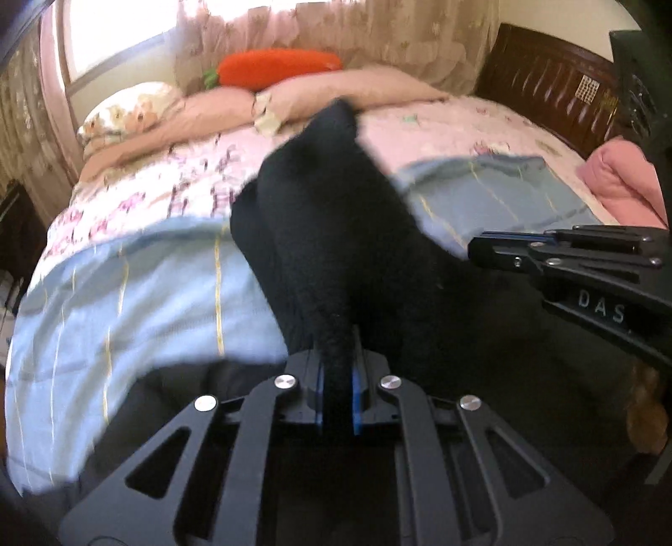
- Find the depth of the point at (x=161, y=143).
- roughly 55.8cm
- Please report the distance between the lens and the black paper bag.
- I can't spot any black paper bag.
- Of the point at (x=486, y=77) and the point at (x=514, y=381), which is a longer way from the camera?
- the point at (x=486, y=77)
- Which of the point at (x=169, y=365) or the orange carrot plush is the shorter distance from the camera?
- the point at (x=169, y=365)
